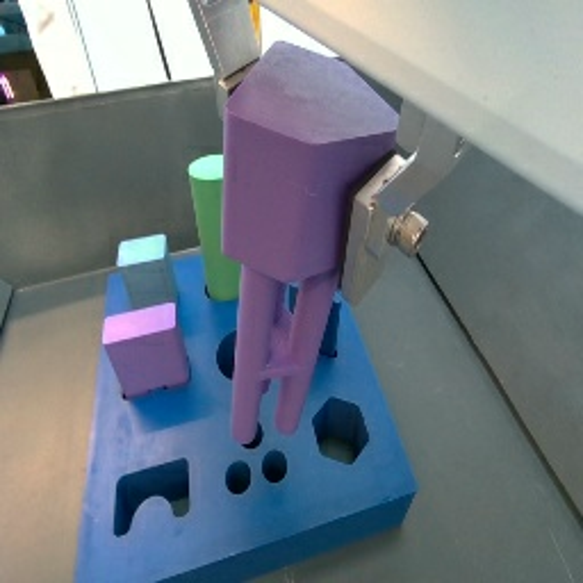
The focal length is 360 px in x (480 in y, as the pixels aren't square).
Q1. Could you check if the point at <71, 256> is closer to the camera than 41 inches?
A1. yes

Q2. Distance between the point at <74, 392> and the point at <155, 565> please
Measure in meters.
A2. Best guess: 0.187 meters.

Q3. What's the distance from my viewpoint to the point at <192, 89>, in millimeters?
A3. Its depth is about 398 millimeters.

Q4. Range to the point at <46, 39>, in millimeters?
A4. Around 379 millimeters.

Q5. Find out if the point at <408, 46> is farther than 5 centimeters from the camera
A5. yes

